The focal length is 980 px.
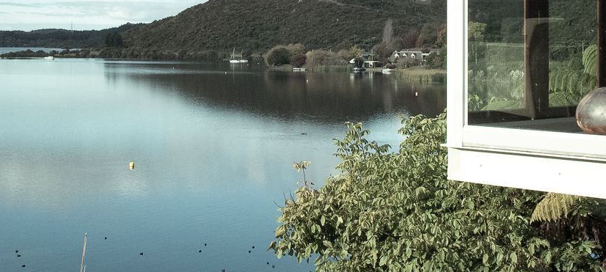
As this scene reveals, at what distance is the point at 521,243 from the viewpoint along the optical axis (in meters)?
10.8

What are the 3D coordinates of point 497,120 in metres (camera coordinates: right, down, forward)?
(1.19, -0.09, 5.99)

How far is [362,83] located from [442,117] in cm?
4602

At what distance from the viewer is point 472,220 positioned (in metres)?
11.0

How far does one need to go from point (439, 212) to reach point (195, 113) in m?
45.5

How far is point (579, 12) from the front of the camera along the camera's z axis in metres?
6.03

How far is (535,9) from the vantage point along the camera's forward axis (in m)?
6.03

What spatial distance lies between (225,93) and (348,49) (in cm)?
856

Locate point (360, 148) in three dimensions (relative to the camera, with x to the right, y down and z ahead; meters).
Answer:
(0.74, 0.16, 12.55)

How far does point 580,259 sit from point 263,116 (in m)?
42.1

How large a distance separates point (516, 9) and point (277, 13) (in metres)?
63.2

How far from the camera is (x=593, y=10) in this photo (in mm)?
6053

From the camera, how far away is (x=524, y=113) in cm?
605

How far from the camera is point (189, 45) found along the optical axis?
2986 inches

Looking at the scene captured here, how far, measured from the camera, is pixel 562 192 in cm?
551

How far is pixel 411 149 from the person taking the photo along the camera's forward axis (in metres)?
11.9

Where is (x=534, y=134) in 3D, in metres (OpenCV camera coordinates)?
(1.35, -0.01, 5.69)
